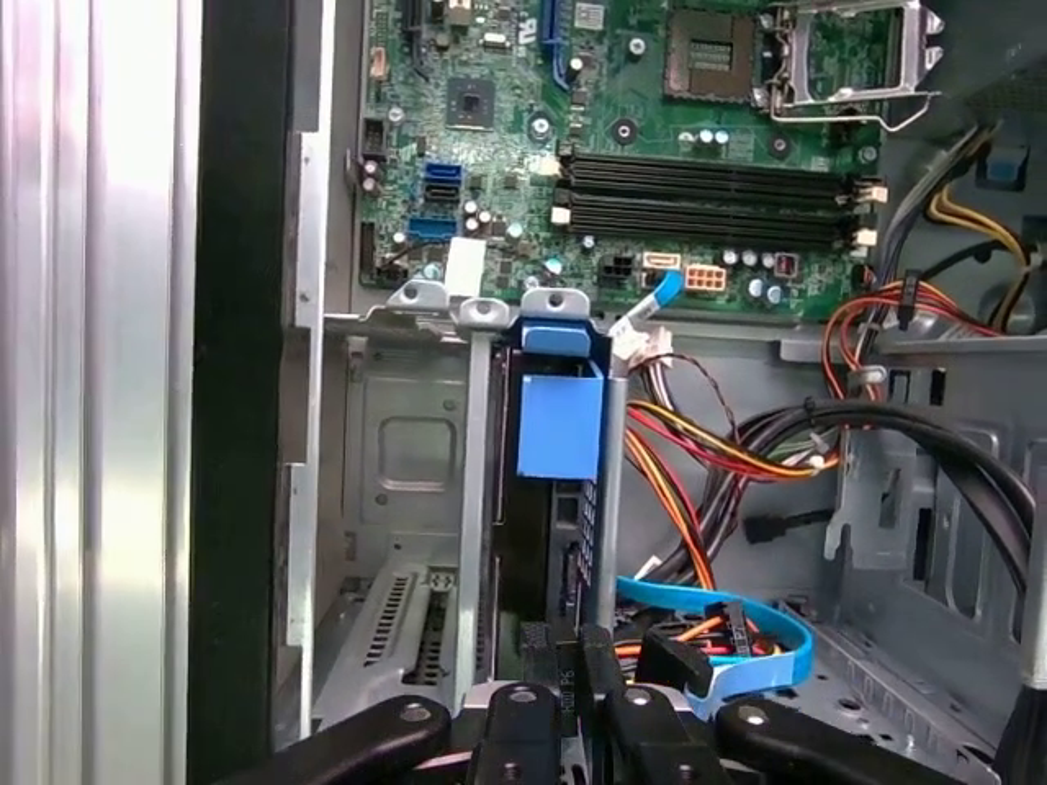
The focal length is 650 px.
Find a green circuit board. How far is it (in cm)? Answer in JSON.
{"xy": [478, 53], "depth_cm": 29.2}
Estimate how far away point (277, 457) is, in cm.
14.5
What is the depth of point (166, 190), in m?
0.305
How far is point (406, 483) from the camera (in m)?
0.317
